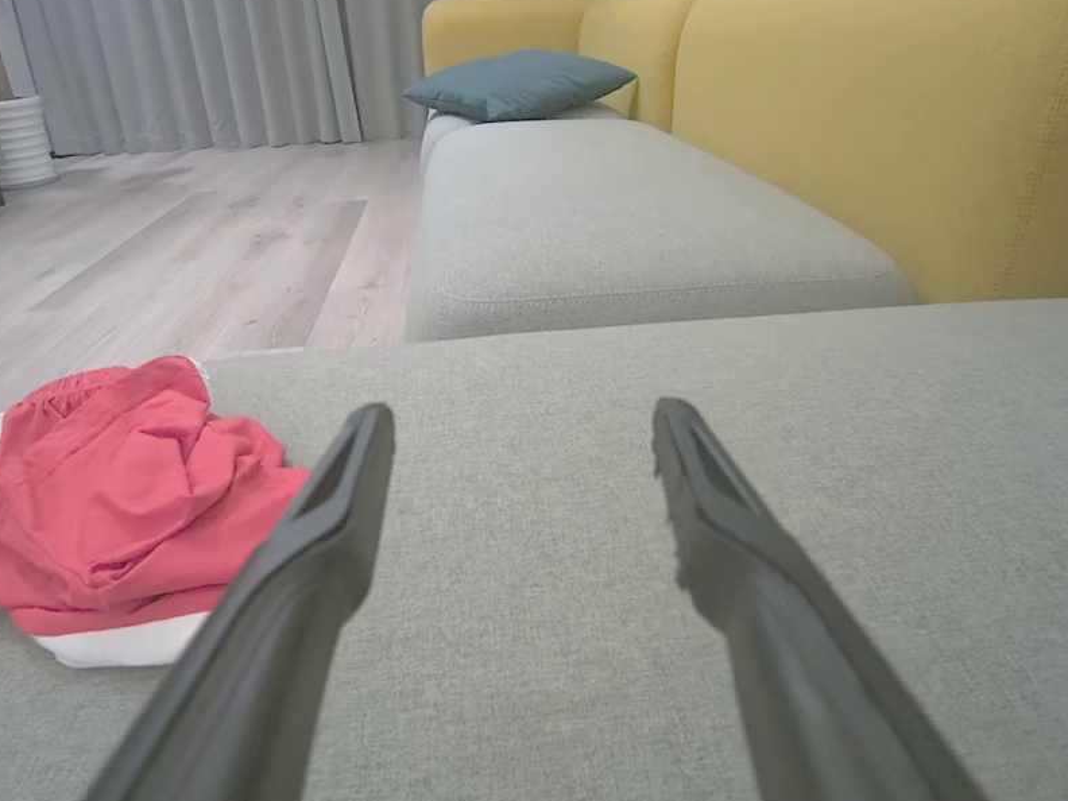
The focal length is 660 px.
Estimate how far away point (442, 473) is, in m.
0.34
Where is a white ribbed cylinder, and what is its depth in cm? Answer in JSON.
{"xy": [18, 122], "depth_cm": 274.3}
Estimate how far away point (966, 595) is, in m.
0.26
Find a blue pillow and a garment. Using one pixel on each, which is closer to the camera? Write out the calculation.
Blue pillow: at (527, 84), depth ≈ 168.0 cm
Garment: at (120, 495), depth ≈ 27.5 cm
Compare the depths: 27.5 < 168.0
Answer: garment
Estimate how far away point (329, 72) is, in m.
3.49
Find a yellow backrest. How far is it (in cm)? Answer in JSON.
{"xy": [1013, 95], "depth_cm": 62.4}
